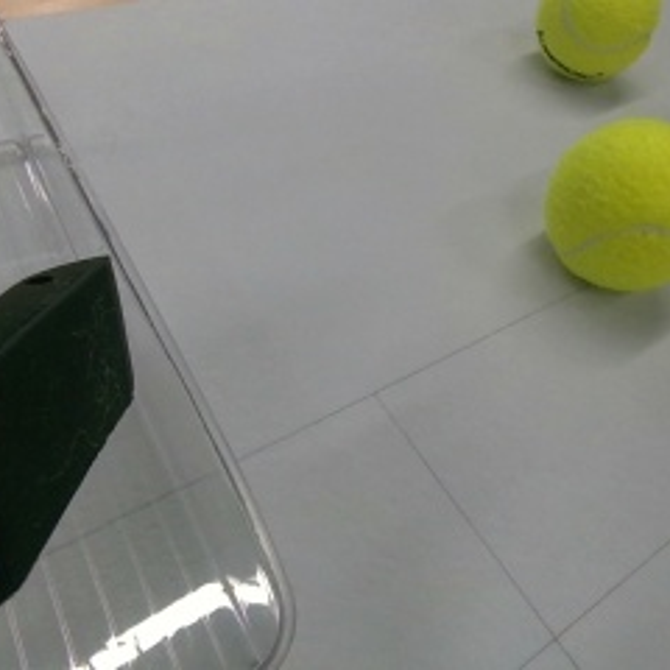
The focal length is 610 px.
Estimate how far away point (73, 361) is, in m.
0.08
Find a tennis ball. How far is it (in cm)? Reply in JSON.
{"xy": [637, 188], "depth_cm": 20.9}
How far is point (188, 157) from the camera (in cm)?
27.2
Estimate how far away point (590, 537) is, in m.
0.18
